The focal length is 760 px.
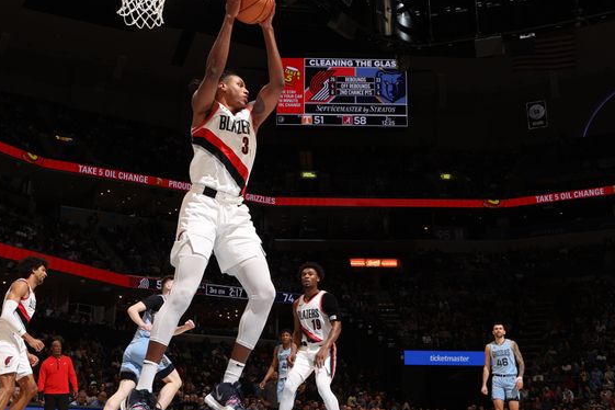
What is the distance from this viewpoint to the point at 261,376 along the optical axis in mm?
26301

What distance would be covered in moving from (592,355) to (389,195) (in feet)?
39.2

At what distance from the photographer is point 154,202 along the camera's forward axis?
35.1 meters

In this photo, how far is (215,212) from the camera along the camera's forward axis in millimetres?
4834

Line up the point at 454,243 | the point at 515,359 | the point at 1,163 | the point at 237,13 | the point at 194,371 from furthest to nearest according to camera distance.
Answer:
1. the point at 454,243
2. the point at 1,163
3. the point at 194,371
4. the point at 515,359
5. the point at 237,13

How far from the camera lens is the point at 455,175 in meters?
36.6

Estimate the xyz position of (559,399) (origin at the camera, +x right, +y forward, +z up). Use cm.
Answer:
(763, 2388, -590)

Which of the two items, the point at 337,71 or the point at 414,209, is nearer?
the point at 337,71

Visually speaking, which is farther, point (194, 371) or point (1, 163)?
point (1, 163)

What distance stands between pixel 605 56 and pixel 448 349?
15.0 meters

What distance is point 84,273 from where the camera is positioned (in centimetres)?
2649

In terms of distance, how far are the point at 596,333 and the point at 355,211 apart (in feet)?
45.3

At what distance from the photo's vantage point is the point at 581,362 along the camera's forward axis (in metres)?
26.6

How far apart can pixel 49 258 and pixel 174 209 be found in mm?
11023

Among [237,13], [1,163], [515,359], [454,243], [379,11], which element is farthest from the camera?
[454,243]

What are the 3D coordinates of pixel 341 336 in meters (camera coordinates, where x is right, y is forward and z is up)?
(1.28, 29.43, -5.01)

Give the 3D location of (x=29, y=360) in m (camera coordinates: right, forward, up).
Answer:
(-3.13, 8.43, -1.75)

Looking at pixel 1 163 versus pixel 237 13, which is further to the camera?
pixel 1 163

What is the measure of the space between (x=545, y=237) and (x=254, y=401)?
1877 centimetres

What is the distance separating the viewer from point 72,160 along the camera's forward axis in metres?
29.6

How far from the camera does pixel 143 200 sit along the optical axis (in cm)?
3507

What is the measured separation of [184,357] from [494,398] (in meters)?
16.3

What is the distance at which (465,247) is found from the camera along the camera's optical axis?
120 ft
